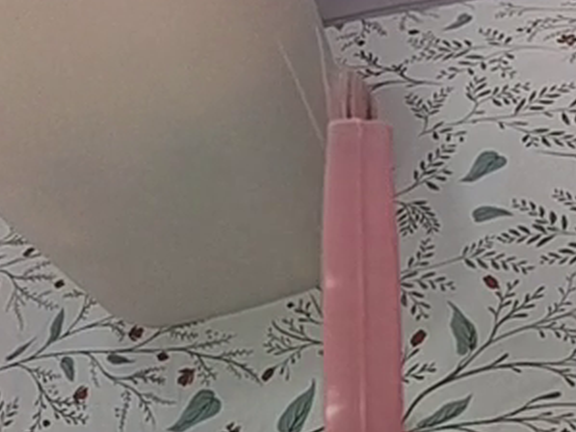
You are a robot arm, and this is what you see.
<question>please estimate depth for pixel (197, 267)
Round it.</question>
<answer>roughly 0.34 meters</answer>
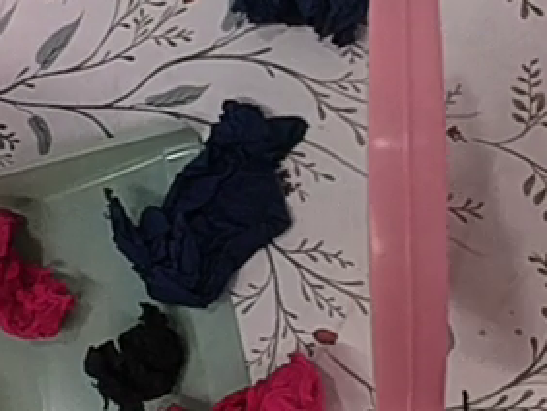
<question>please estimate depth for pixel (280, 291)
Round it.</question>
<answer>roughly 0.23 meters</answer>
